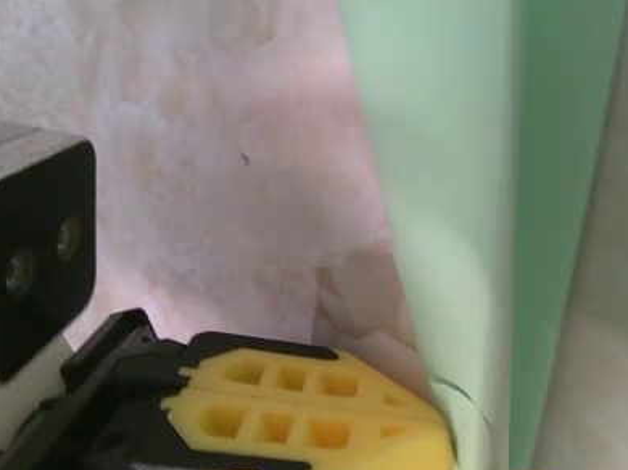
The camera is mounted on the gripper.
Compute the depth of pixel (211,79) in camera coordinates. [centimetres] approximately 21.0 cm
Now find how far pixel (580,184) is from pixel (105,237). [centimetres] approximately 26.2 cm
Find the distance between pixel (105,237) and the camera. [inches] approximately 12.8 in
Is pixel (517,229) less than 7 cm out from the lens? no
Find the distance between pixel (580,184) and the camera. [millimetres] approximately 110 mm
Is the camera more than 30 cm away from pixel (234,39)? no
